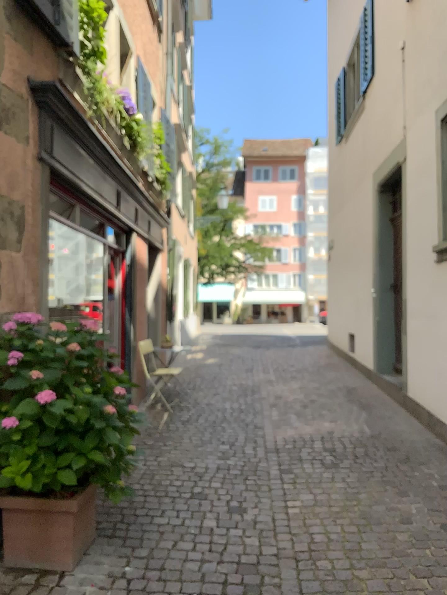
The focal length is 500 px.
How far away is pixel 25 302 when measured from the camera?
2941 millimetres

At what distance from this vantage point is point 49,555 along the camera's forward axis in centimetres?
261

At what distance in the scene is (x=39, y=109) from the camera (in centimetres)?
313

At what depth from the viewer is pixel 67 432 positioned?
2566 mm

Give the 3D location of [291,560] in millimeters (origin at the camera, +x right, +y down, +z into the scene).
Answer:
(365, 1451, 2764)

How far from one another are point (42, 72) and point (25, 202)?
1.00 m

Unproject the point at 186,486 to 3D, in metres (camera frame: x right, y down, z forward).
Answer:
(-0.28, 1.40, 3.71)

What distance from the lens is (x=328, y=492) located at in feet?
11.8

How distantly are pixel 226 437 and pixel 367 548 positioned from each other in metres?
2.22

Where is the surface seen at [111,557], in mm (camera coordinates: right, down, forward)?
(-611, 1424, 2736)

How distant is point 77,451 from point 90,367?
0.63 m

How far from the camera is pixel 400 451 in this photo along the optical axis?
174 inches

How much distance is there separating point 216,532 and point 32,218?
2177 millimetres

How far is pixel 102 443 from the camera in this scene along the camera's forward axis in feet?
8.78

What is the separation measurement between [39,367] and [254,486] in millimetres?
1949

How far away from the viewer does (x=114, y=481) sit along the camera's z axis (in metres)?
2.70

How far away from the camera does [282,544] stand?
115 inches
